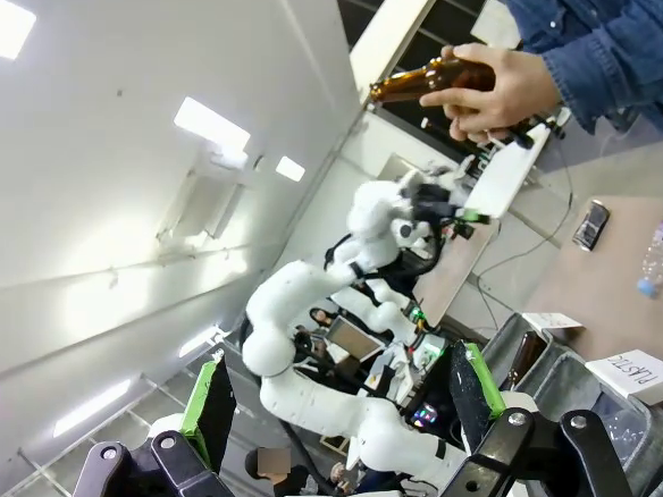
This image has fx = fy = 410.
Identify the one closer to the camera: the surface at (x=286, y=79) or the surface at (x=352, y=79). the surface at (x=286, y=79)
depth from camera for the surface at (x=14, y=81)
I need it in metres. 1.11 meters
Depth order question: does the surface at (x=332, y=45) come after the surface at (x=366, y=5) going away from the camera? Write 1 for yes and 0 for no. 0
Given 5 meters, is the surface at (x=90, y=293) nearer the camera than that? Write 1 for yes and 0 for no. 1
